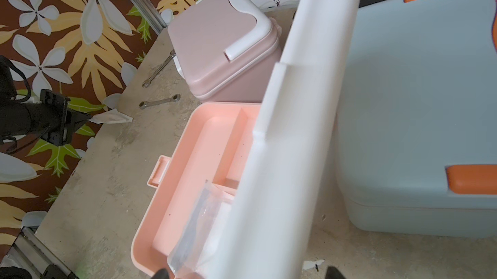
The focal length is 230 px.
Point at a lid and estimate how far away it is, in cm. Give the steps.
Pixel: (217, 31)
Edges: (180, 65), (256, 6)
Size in pixels = sqrt((256 - 180)^2 + (65 - 6)^2) = 96 px
Real size ≈ 14.6 cm
Distance = focal length * real size / size in pixels = 230 * 14.6 / 96 = 35.0 cm
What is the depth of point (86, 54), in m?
0.697
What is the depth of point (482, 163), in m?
0.157
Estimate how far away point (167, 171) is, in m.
0.314
